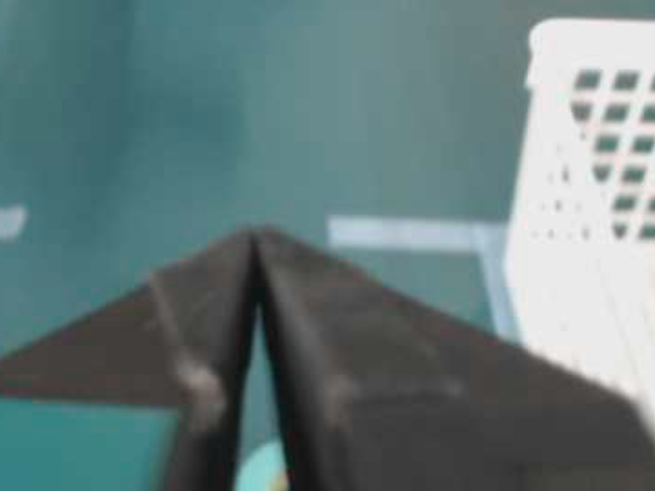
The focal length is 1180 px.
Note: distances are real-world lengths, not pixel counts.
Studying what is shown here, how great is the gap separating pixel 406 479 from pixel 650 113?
1.864 feet

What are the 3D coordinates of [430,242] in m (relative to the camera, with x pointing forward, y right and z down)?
(0.552, 0.047, -0.001)

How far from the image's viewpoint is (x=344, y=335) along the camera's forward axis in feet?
0.355

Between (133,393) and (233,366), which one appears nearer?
(133,393)

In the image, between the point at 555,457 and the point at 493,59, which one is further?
the point at 493,59

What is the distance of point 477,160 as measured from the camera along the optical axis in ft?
1.962

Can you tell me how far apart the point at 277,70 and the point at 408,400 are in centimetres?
55.3

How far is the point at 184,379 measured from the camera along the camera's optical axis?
0.316 feet

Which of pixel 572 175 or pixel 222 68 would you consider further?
pixel 222 68

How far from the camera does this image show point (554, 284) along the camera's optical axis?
47.1 centimetres

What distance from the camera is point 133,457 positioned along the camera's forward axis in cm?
8.1

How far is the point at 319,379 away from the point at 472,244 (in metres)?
0.456

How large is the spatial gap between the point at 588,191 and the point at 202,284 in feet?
1.005

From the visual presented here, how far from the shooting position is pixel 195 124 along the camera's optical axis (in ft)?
1.949

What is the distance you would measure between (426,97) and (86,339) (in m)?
0.539

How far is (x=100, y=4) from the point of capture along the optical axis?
0.663 metres

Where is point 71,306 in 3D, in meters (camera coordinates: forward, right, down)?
(0.499, -0.109, 0.026)

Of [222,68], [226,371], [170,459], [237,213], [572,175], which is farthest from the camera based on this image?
[222,68]

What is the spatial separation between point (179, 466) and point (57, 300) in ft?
1.413

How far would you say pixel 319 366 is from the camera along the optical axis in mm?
103

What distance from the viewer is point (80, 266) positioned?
1.692 feet

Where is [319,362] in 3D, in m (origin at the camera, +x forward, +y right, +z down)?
(0.104, -0.001, 0.010)

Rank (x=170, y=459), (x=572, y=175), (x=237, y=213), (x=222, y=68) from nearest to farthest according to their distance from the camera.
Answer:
(x=170, y=459)
(x=572, y=175)
(x=237, y=213)
(x=222, y=68)
